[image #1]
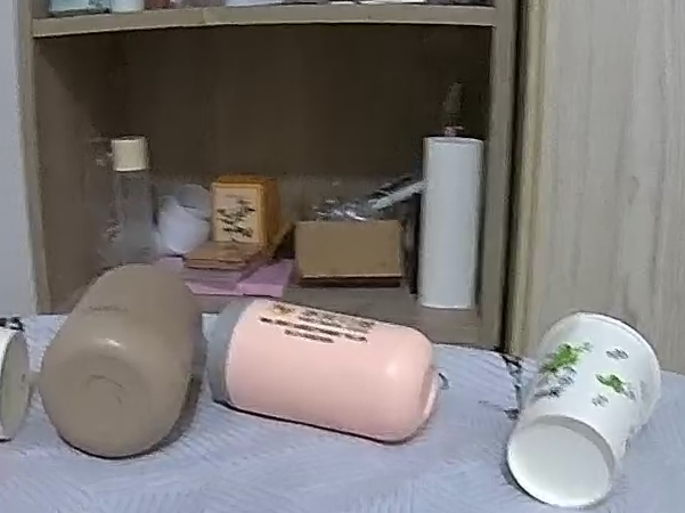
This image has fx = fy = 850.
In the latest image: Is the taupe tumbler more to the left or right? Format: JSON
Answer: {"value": "left"}
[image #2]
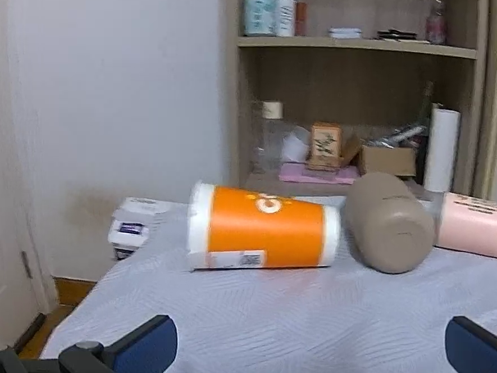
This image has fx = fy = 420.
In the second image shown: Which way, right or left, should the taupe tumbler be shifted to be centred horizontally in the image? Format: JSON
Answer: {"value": "left"}
